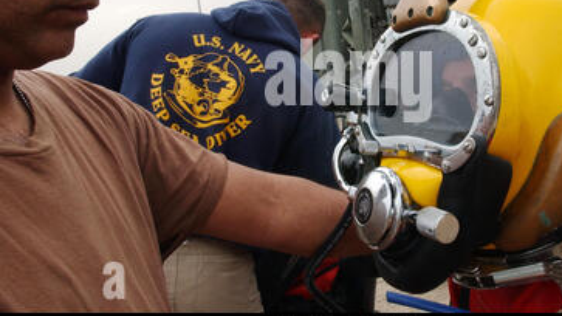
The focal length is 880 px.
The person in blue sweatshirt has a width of 0.6 m.
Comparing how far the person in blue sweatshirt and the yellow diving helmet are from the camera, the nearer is the yellow diving helmet.
